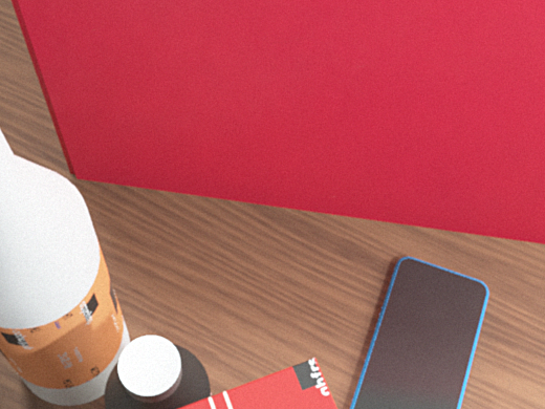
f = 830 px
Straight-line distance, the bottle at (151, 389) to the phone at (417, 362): 234 mm.
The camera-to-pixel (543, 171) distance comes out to 541 mm.
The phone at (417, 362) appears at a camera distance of 571 mm.
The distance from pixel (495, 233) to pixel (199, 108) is 248 mm.
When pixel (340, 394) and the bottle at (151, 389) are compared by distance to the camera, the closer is the bottle at (151, 389).
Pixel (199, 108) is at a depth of 532 mm.
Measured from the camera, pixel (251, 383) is 364 mm away.
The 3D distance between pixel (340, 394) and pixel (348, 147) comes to 169 mm.
